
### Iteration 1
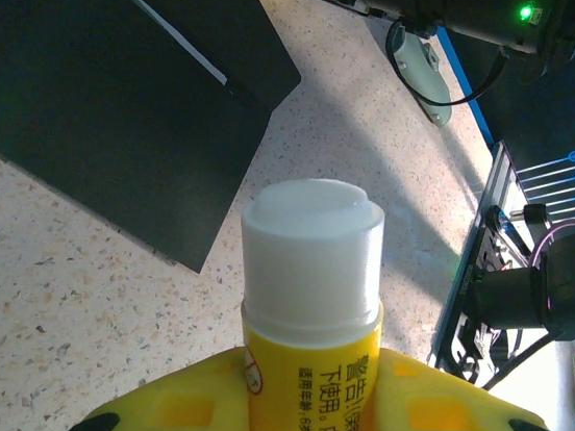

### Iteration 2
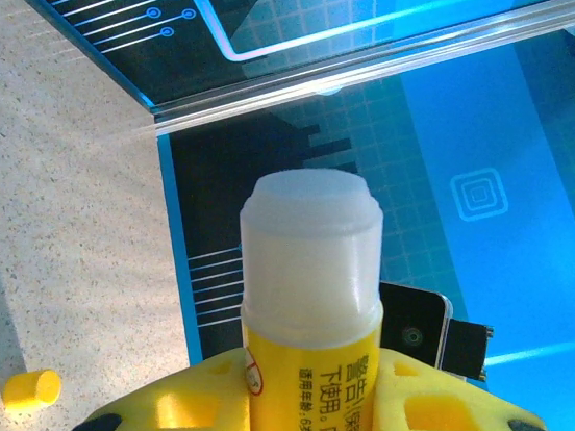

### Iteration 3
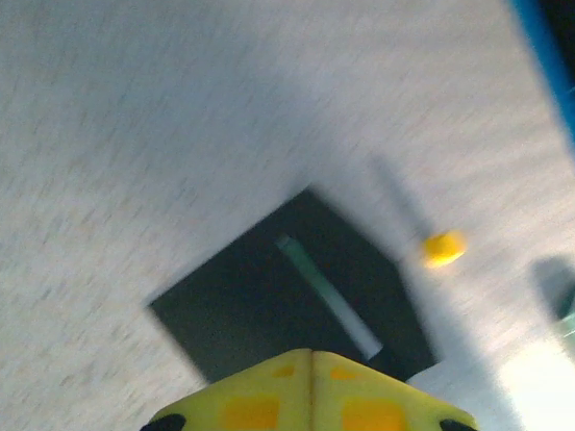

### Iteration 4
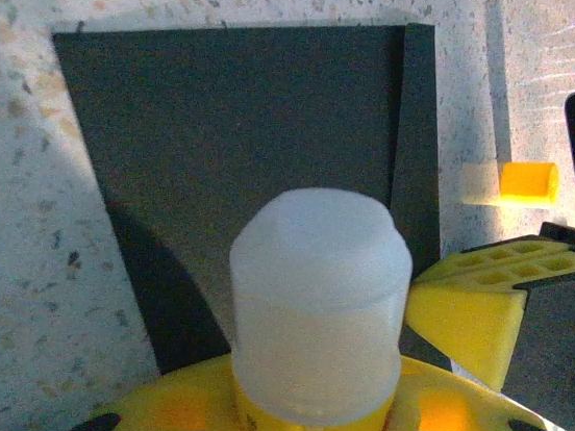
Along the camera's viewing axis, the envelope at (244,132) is four inches out.
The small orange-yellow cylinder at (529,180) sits nine inches from the camera.
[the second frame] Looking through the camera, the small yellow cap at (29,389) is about eleven inches away.
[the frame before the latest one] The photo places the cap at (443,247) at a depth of fourteen inches.
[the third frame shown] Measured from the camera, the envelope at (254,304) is eleven inches away.
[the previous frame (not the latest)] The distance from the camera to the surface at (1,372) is nine inches.
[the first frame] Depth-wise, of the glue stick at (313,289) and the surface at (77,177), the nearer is the glue stick at (313,289).
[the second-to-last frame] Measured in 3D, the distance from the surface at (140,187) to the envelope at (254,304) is four inches.
